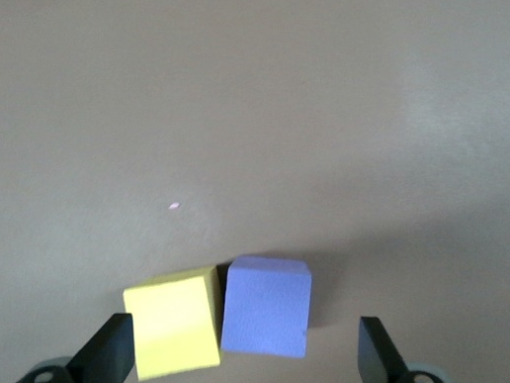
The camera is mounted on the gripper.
- How far left/right must the TCP travel to sit in line with the yellow block at (174, 308)? Answer in a sentence.
- The lateral offset of the yellow block at (174, 308) from the gripper fingertips is 2 inches to the left.
- Let me know the depth of the purple block at (269, 290). Answer in a sentence.
- The range from the camera to the purple block at (269, 290) is 11 inches.
- How far ahead of the fingertips is the yellow block at (174, 308), measured along the gripper's pointing direction? Answer in a sentence.
- The forward offset of the yellow block at (174, 308) from the gripper's fingertips along the gripper's pointing direction is 4 inches.
